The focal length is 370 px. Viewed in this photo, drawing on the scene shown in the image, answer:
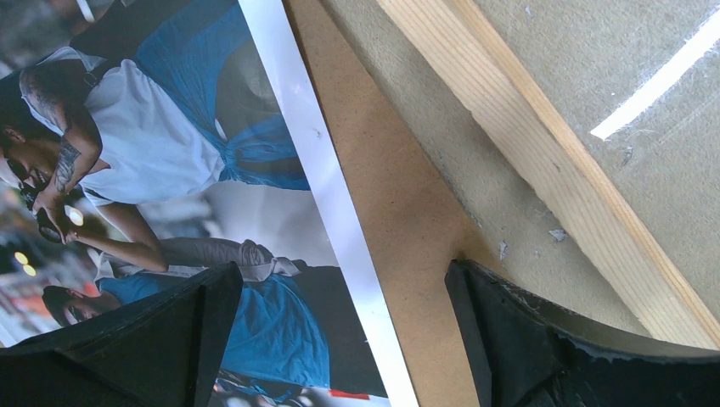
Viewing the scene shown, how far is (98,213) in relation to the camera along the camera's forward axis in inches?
7.27

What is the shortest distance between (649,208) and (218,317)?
0.156m

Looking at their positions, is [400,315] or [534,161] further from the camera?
[400,315]

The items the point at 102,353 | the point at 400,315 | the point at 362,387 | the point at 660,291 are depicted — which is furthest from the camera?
the point at 362,387

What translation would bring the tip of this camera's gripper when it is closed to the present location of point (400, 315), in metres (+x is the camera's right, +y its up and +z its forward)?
(0.024, -0.026, 0.023)

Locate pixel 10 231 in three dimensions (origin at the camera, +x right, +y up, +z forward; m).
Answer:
(-0.204, -0.014, 0.207)

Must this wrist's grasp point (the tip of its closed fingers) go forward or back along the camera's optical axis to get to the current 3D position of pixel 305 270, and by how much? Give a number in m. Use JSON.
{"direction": "forward", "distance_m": 0.023}

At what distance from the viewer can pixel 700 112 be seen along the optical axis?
0.113m

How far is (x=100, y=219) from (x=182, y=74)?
0.099 meters

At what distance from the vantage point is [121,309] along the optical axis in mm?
93

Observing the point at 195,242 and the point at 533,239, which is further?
the point at 195,242

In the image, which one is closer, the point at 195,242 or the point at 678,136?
the point at 678,136

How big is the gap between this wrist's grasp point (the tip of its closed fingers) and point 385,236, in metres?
0.022

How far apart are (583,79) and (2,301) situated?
13.91 inches

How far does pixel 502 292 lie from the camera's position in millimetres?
106

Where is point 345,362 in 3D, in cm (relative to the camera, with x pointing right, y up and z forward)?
(-1.1, -8.2, 19.3)

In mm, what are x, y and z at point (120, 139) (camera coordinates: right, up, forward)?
(-109, 30, 161)

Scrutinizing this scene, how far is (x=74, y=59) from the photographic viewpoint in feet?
0.488

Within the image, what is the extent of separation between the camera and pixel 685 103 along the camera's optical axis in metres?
0.113

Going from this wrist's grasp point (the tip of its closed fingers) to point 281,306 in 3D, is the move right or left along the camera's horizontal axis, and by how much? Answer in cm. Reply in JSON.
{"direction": "left", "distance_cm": 3.5}

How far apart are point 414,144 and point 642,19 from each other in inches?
3.00

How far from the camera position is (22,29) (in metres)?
0.148

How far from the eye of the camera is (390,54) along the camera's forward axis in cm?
12.5

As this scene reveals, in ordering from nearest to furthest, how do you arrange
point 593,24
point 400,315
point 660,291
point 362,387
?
1. point 593,24
2. point 660,291
3. point 400,315
4. point 362,387

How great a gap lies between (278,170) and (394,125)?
0.052m

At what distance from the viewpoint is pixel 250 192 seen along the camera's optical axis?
0.159 m

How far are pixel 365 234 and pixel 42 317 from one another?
23.8 centimetres
